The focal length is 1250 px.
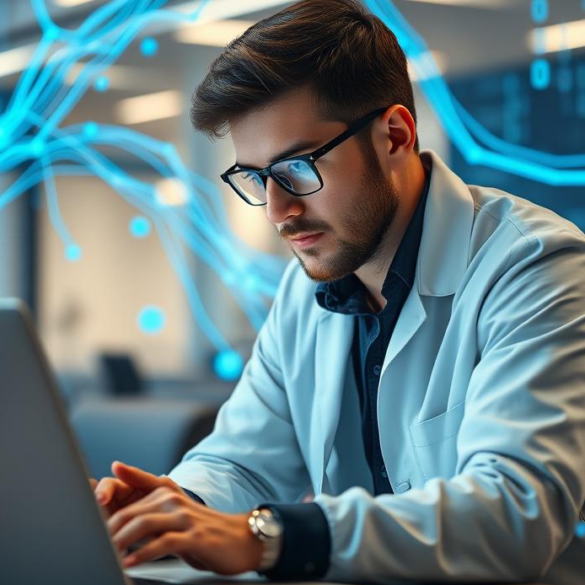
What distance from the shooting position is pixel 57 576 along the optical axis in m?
1.04

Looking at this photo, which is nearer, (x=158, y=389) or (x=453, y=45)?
(x=453, y=45)

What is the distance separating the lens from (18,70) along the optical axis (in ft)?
13.4

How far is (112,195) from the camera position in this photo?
158 inches

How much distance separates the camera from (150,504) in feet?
3.58

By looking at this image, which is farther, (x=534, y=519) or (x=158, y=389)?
(x=158, y=389)

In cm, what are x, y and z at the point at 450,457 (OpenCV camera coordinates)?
(19, 19, 148)

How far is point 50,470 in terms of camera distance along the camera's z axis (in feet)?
3.19

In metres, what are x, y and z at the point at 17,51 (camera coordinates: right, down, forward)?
(-0.91, -0.79, 4.11)

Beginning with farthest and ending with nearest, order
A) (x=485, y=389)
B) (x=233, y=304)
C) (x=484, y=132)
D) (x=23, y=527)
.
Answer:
(x=233, y=304) > (x=484, y=132) > (x=485, y=389) > (x=23, y=527)

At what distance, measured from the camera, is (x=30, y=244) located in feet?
13.7

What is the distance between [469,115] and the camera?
3.02 meters

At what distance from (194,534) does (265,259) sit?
259cm

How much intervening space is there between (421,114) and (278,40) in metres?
1.58

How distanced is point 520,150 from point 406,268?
1382 mm

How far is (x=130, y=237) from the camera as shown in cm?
400

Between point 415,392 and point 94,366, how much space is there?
9.00 ft

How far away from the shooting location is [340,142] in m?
1.56

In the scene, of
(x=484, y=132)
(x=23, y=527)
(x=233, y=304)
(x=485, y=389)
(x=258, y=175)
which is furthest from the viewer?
(x=233, y=304)

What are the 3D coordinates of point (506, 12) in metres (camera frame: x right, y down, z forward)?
(0.50, -0.66, 2.93)

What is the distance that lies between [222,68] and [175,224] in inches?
92.8

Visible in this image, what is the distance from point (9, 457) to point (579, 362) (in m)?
0.61

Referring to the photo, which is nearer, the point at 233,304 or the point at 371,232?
the point at 371,232
